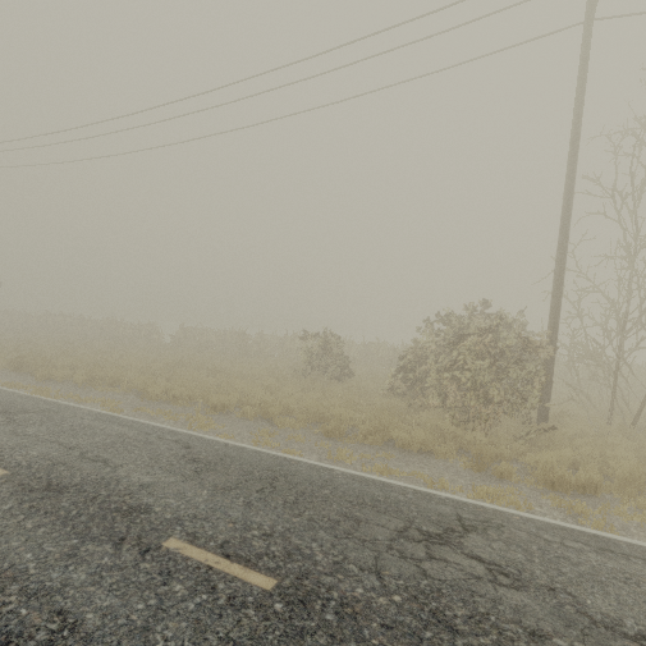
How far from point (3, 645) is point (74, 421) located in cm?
690

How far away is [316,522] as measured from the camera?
17.6 ft

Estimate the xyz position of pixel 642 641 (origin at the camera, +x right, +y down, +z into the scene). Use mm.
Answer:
(2944, 2957, 3668)

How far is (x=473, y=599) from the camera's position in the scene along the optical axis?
4.05 m

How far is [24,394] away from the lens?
11.6 m

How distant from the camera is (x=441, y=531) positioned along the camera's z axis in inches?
214

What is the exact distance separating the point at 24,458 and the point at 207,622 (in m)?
5.30

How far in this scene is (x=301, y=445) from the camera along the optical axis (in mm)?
9241

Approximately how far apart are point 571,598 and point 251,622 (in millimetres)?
3357

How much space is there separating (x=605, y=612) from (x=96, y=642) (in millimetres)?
4843

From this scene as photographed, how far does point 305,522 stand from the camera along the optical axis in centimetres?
533

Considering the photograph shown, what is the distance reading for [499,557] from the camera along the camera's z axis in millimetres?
4905

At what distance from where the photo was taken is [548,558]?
499cm

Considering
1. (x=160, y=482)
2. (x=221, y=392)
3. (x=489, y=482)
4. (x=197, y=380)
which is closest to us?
(x=160, y=482)

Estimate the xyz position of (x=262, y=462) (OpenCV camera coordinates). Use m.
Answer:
(-1.15, 2.69, 7.54)

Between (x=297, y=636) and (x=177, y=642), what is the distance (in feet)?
3.36

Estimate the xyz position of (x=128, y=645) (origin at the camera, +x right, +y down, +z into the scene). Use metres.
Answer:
(-1.62, 2.70, 3.14)

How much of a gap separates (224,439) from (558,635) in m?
6.85

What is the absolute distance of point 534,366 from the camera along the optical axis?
10.6 meters

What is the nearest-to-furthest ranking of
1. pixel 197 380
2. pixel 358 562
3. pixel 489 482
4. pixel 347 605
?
pixel 347 605 < pixel 358 562 < pixel 489 482 < pixel 197 380

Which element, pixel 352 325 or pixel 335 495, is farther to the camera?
pixel 352 325

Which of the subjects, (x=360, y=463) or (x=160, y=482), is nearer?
(x=160, y=482)
